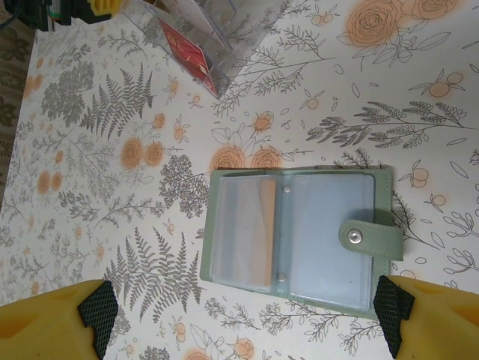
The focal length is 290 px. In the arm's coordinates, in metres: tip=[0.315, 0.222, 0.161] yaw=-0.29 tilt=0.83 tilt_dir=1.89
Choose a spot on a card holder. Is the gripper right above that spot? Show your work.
Card holder: at (322, 240)
Spot straight below the gripper: (346, 263)
Gap right in the picture ≈ -0.017 m
Gap up in the picture ≈ 0.017 m
Picture right, in the arm's axes = (cos(yaw), sin(yaw)) = (cos(-0.29), sin(-0.29)) = (0.958, -0.286)
Picture up, in the arm's axes = (-sin(yaw), cos(yaw)) = (0.286, 0.958)
Move = gap right × picture right + gap up × picture up = -0.017 × (0.958, -0.286) + 0.017 × (0.286, 0.958) = (-0.011, 0.021) m
Goal = tip + move = (0.315, 0.222) + (-0.011, 0.021) = (0.304, 0.243) m
Distance to move = √((-0.011)² + 0.021²) = 0.024 m
Lined up (within 0.02 m)? 0.024 ≥ 0.02, so no
